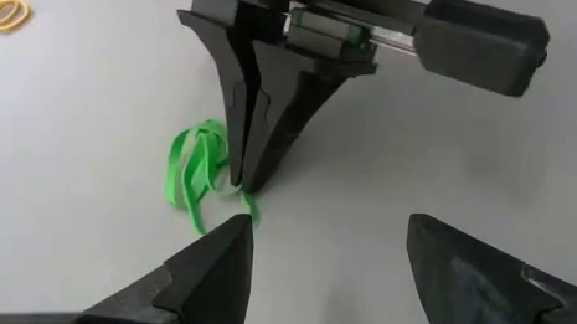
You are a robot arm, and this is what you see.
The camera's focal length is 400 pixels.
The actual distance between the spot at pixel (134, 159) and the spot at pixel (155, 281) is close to 15.6 centimetres.
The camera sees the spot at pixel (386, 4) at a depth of 14.1 centimetres.
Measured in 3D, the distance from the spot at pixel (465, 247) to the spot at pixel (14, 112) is 27.0 centimetres.
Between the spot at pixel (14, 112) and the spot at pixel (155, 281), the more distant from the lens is the spot at pixel (14, 112).
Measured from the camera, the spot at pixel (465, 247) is 8.2 centimetres away.
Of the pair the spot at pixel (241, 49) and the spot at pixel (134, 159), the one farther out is the spot at pixel (134, 159).
